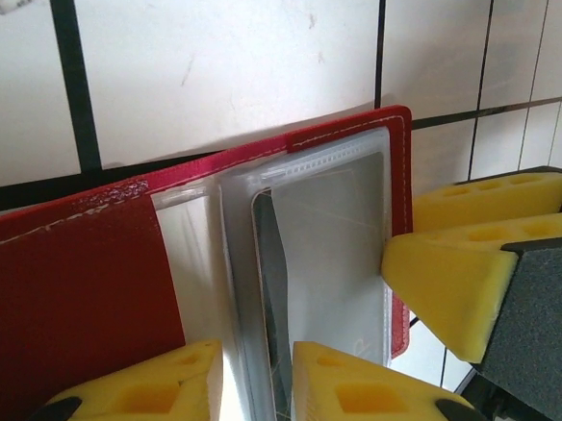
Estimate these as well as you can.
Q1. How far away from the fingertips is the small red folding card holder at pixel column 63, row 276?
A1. Approx. 5.0 centimeters.

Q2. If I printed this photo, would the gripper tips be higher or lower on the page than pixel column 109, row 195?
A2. Lower.

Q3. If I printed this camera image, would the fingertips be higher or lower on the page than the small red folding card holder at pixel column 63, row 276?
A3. Lower.

